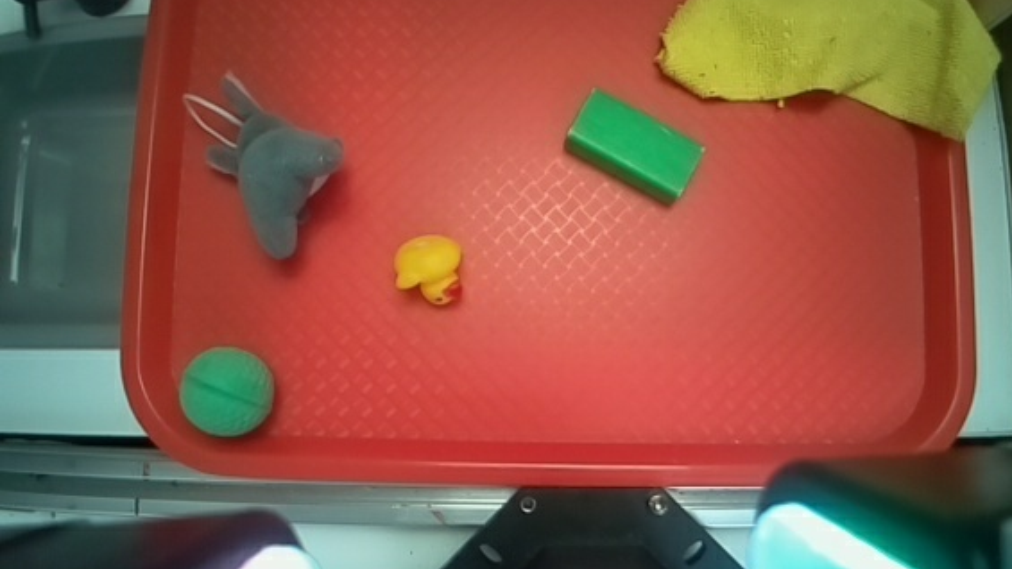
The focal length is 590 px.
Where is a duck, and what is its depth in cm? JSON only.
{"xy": [432, 269], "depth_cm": 25.8}
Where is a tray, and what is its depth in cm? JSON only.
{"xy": [717, 333], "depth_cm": 28.6}
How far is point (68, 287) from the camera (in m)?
0.28
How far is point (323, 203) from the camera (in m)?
0.28
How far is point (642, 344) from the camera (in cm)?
28.4
